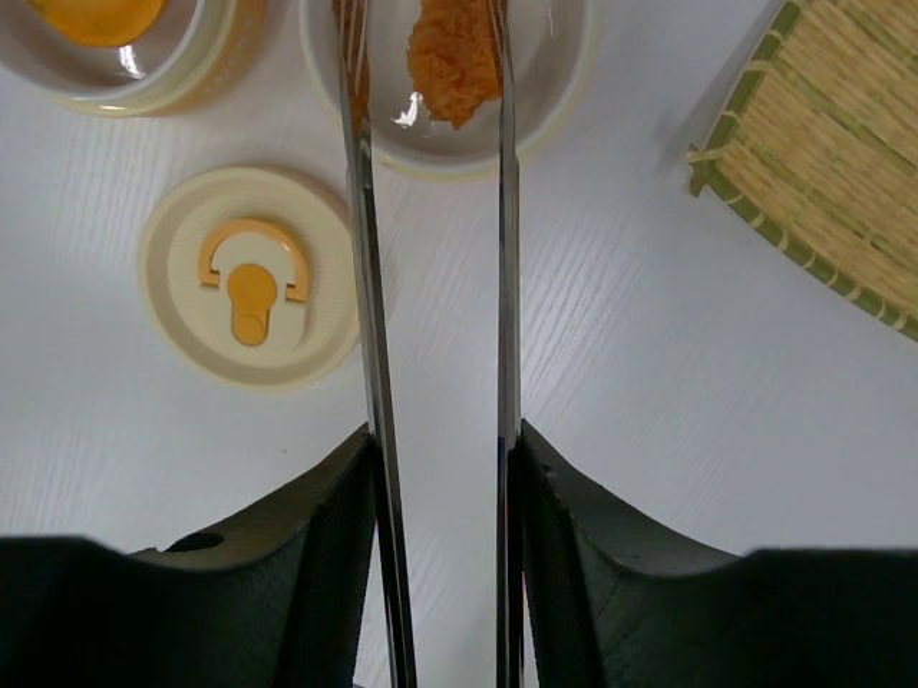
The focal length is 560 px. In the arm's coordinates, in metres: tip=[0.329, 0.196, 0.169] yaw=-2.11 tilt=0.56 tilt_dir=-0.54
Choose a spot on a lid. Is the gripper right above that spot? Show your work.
Lid: pixel (244, 258)
Where the gripper would land: (448, 297)
Gap right in the image: about -0.101 m
Gap up in the image: about 0.022 m
Image right, in the arm's axes = (cos(yaw), sin(yaw)) = (cos(-2.11), sin(-2.11)) = (-0.513, -0.858)
Image up, in the arm's axes = (-sin(yaw), cos(yaw)) = (0.858, -0.513)
Move = gap right * image right + gap up * image up = -0.101 * (-0.513, -0.858) + 0.022 * (0.858, -0.513) = (0.071, 0.075) m
Goal = tip + move = (0.329, 0.196) + (0.071, 0.075) = (0.400, 0.271) m
Length of the move = sqrt(0.071^2 + 0.075^2) = 0.103 m
Lined up (within 0.02 m)? 0.103 >= 0.02, so no
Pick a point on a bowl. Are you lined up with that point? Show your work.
Bowl: pixel (552, 32)
Where the gripper would land: (448, 297)
Gap right in the image: about 0.045 m
Gap up in the image: about 0.122 m
Image right, in the arm's axes = (cos(yaw), sin(yaw)) = (cos(-2.11), sin(-2.11)) = (-0.513, -0.858)
Image up, in the arm's axes = (-sin(yaw), cos(yaw)) = (0.858, -0.513)
Move = gap right * image right + gap up * image up = 0.045 * (-0.513, -0.858) + 0.122 * (0.858, -0.513) = (0.082, -0.101) m
Goal = tip + move = (0.329, 0.196) + (0.082, -0.101) = (0.411, 0.095) m
Length of the move = sqrt(0.082^2 + (-0.101)^2) = 0.130 m
Lined up (within 0.02 m)? 0.130 >= 0.02, so no
